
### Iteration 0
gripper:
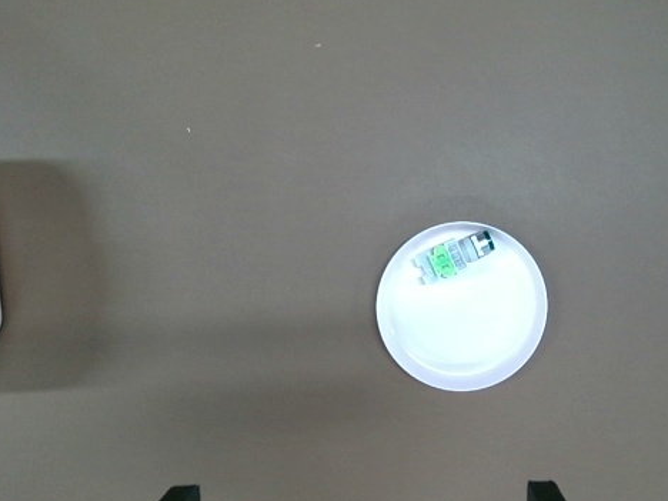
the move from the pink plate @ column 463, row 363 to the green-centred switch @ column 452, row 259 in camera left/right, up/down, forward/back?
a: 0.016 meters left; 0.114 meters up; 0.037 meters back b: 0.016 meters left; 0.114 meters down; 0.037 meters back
a: 0.016 meters left; 0.114 meters up; 0.037 meters back


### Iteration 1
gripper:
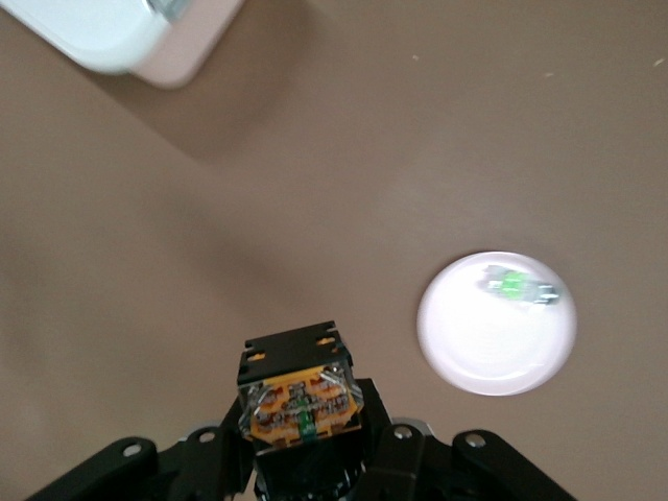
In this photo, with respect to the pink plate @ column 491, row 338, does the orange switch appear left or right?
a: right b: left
b: left

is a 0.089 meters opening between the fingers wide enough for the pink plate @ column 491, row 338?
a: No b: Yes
a: No

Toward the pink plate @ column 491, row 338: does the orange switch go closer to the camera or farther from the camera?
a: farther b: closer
a: farther

